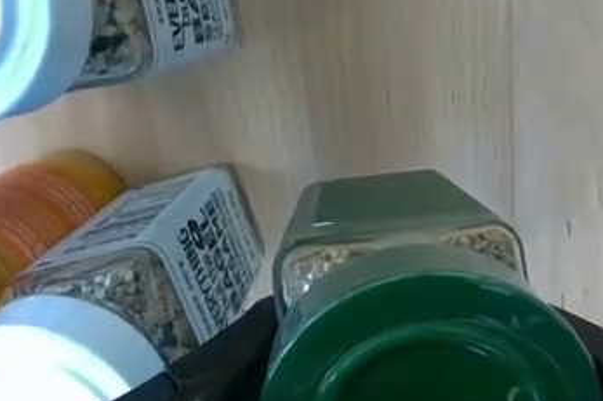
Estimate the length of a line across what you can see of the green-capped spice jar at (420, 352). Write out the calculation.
True size: about 4.1 cm
Edges: (274, 351), (588, 354)
Size in the image = sqrt((588 - 274)^2 + (354 - 351)^2) = 314 px
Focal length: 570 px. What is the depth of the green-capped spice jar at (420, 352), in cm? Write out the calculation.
Distance = focal length * true size / size in the image = 570 * 4.1 / 314 = 7.4 cm
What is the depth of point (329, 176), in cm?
20.2
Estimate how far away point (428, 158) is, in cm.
19.7
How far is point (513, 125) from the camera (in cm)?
23.4
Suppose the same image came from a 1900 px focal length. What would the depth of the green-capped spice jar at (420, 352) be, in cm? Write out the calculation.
Distance = focal length * true size / size in the image = 1900 * 4.1 / 314 = 24.8 cm
